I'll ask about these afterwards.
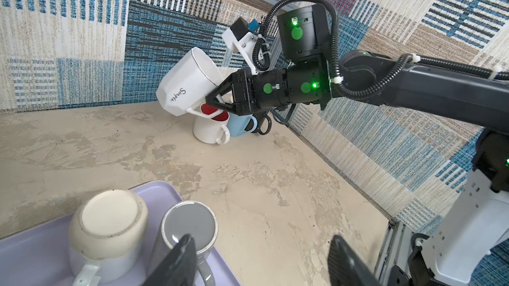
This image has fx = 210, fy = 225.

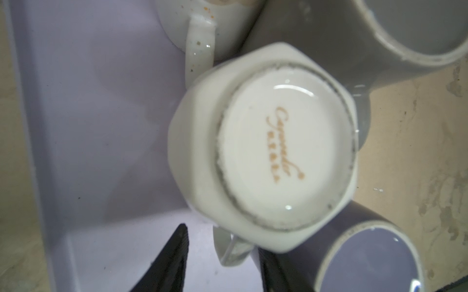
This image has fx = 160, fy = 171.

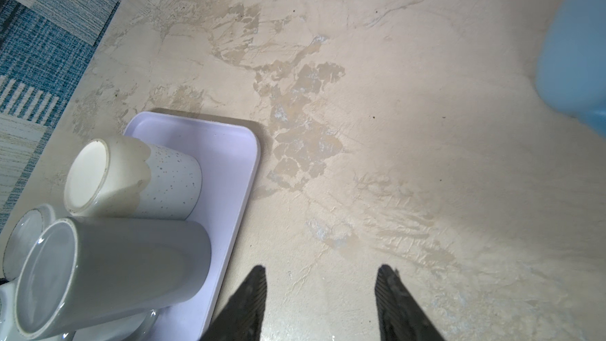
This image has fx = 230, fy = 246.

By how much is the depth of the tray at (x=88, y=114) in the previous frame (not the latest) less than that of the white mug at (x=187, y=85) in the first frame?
10.3 inches
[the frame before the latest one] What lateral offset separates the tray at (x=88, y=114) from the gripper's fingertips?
Left: 4.3 inches
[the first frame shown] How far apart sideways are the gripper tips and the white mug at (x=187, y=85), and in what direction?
Left: 5.4 inches
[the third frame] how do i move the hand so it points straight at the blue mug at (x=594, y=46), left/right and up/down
Right: 5.7 inches, then up: 3.1 inches
